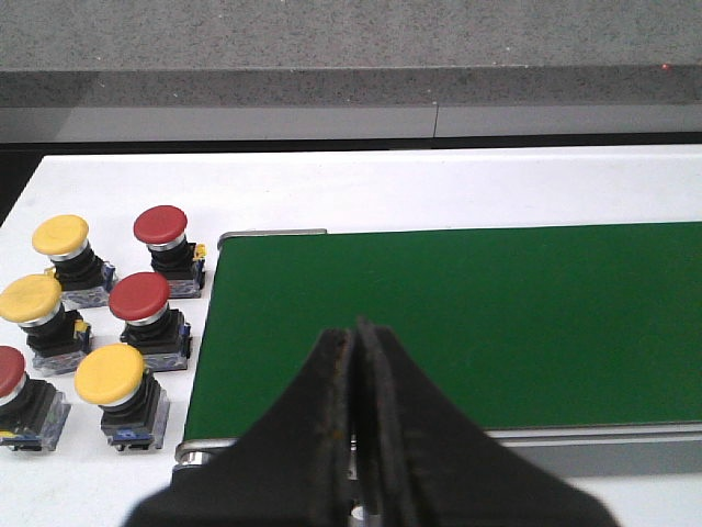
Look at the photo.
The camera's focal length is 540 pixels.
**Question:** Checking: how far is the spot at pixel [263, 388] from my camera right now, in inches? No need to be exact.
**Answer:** It's about 12 in away.

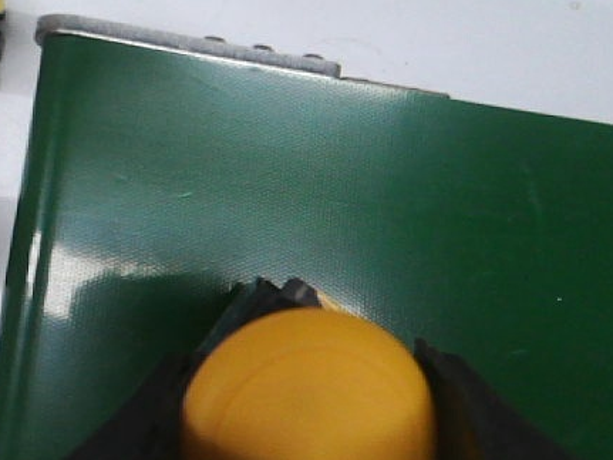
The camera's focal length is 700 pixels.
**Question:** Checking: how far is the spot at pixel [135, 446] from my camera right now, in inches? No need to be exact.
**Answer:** It's about 3 in away.

